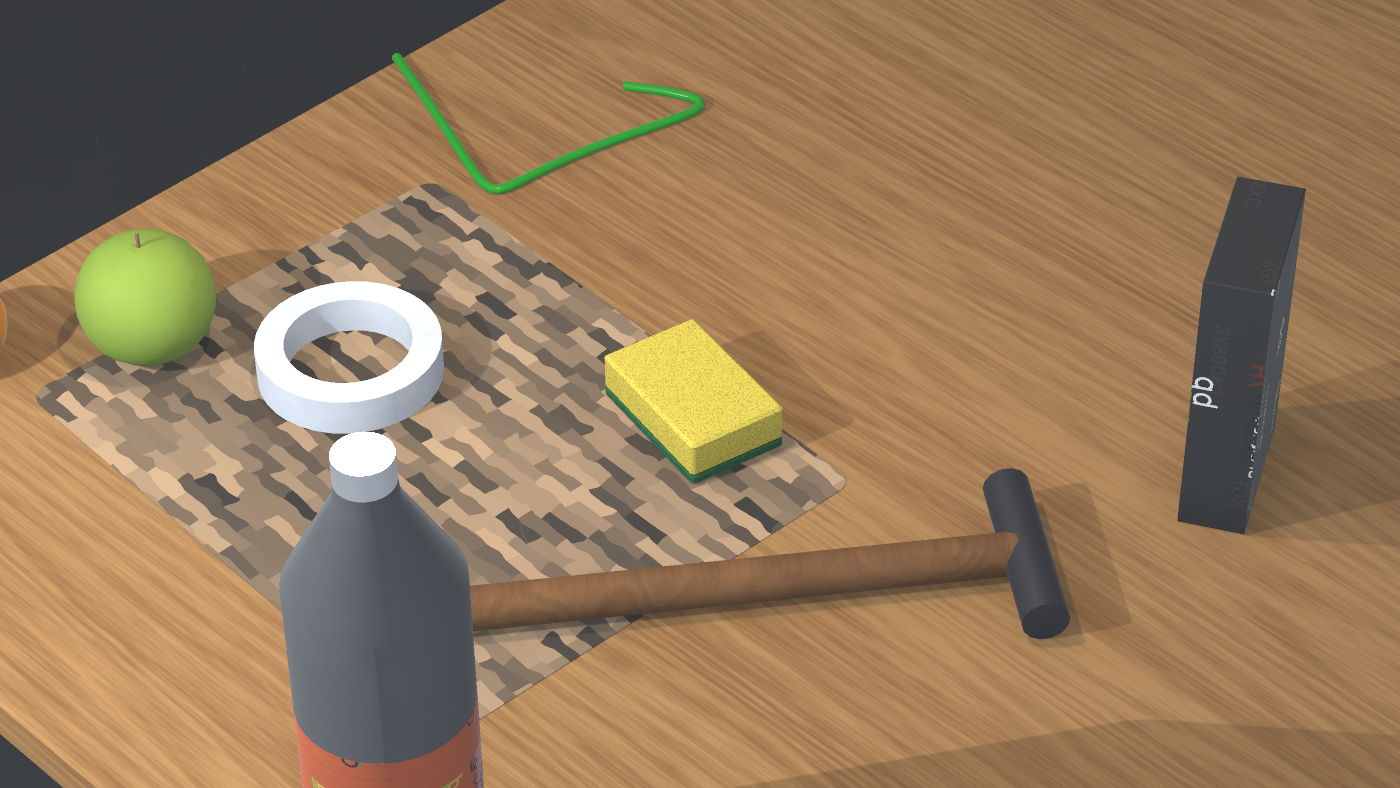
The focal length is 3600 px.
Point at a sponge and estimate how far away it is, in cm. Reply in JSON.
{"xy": [693, 401], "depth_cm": 207.0}
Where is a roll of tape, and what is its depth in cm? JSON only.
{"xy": [352, 398], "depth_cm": 208.4}
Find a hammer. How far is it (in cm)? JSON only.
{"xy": [808, 574], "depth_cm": 197.4}
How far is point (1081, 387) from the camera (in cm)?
212.3
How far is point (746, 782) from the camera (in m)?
1.89
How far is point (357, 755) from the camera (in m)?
1.69
